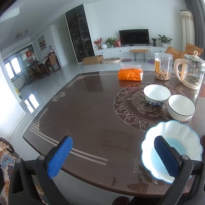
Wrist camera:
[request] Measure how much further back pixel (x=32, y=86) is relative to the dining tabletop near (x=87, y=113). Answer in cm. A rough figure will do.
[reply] 302 cm.
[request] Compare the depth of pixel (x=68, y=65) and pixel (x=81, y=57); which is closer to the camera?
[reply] Pixel (x=81, y=57).
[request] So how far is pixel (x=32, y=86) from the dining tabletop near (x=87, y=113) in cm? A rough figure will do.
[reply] 436 cm.
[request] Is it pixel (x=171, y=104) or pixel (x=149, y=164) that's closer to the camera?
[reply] Pixel (x=149, y=164).
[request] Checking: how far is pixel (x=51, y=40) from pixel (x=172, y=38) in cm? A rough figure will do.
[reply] 464 cm.
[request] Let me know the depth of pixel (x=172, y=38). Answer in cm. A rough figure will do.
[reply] 177 cm.
